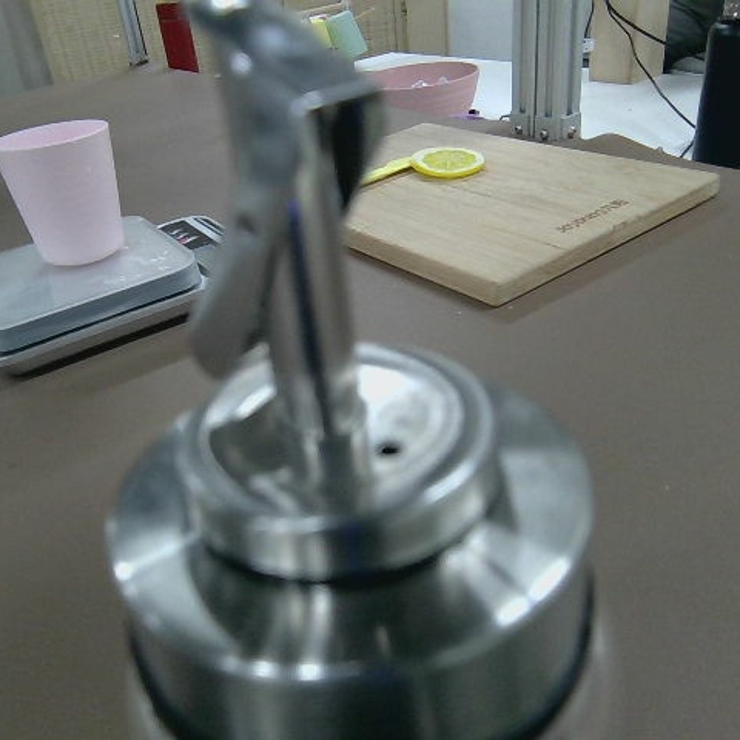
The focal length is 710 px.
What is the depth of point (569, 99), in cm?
67.6
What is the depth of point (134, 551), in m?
0.07
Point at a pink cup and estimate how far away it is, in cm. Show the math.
Pixel: (57, 165)
Edge pixels: (16, 202), (116, 185)
Size in pixels = sqrt((116 - 16)^2 + (202 - 185)^2) = 101 px
Actual size: about 6.4 cm
Depth = focal length * actual size / size in pixels = 710 * 6.4 / 101 = 45.0 cm
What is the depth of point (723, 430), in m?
0.32
